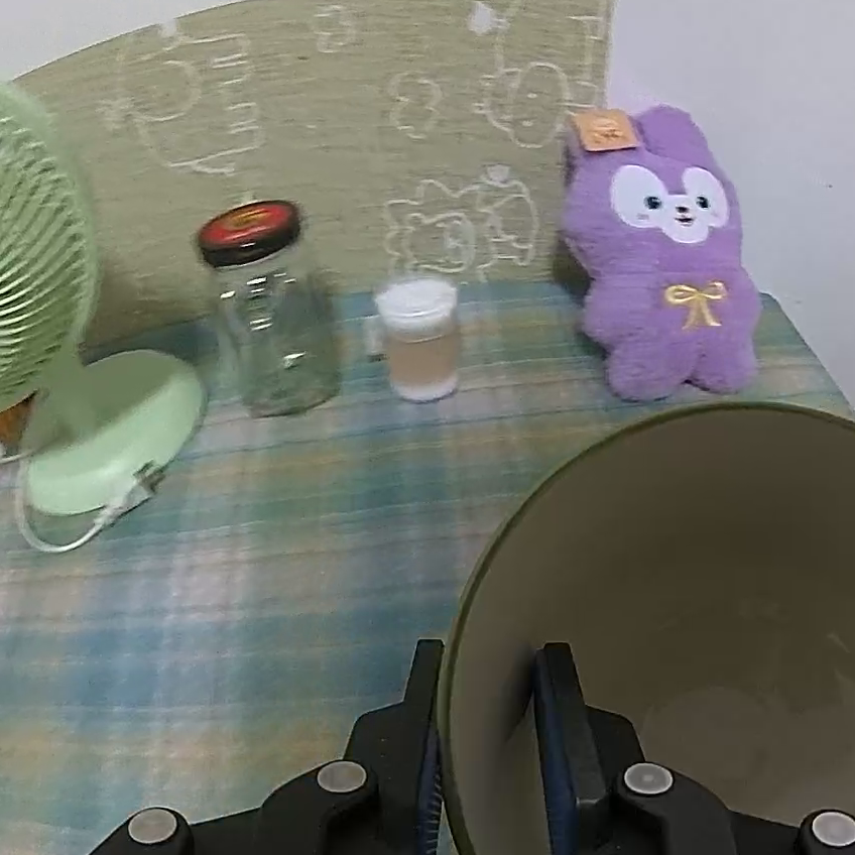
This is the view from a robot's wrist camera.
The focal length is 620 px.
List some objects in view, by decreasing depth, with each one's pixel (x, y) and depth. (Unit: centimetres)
1. small plastic cup: [417, 317], 38.0 cm
2. purple plush toy: [654, 226], 37.5 cm
3. glass jar: [275, 311], 35.1 cm

